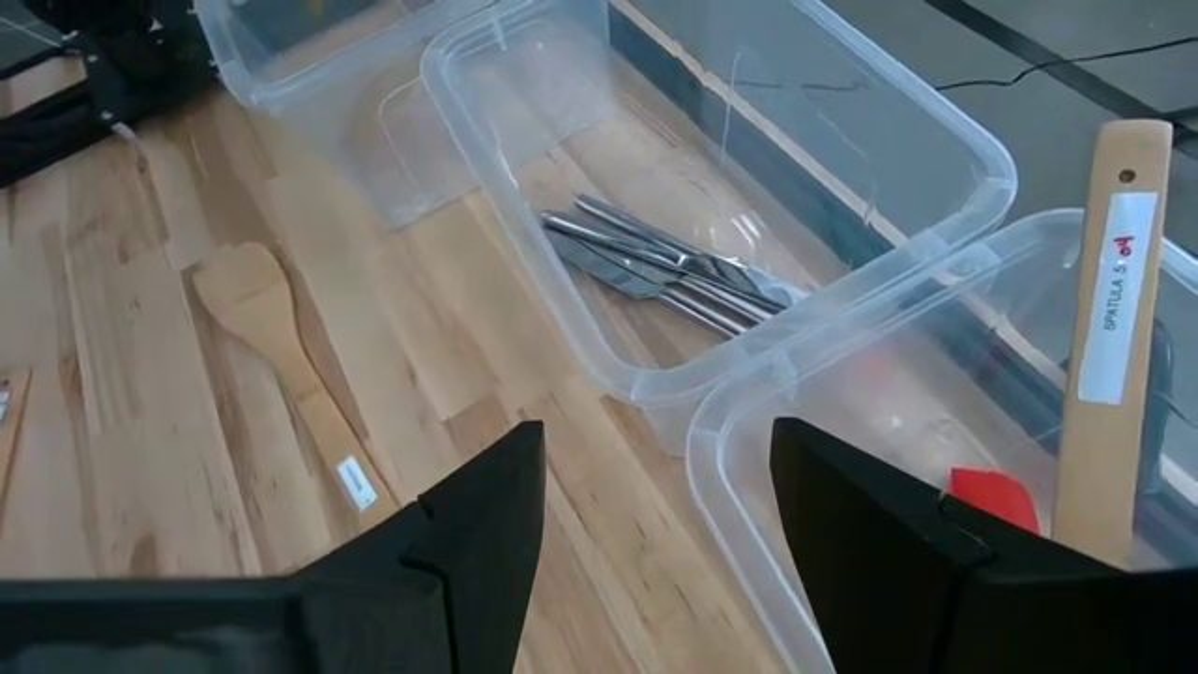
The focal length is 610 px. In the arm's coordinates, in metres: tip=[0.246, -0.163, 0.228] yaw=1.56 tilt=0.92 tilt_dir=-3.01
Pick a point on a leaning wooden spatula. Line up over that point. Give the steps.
Leaning wooden spatula: pixel (1114, 298)
Where the gripper would land: (709, 613)
Gap right in the picture ≈ 0.148 m
Gap up in the picture ≈ 0.079 m
Picture right, in the arm's axes = (cos(yaw), sin(yaw)) = (cos(1.56), sin(1.56)) = (0.011, 1.000)
Picture up, in the arm's axes = (-sin(yaw), cos(yaw)) = (-1.000, 0.011)
Move = gap right * picture right + gap up * picture up = 0.148 * (0.011, 1.000) + 0.079 * (-1.000, 0.011) = (-0.077, 0.149) m
Goal = tip + move = (0.246, -0.163) + (-0.077, 0.149) = (0.169, -0.014) m
Distance to move = sqrt((-0.077)^2 + 0.149^2) = 0.168 m
Lined up already (within 0.02 m)? 0.168 >= 0.02, so no
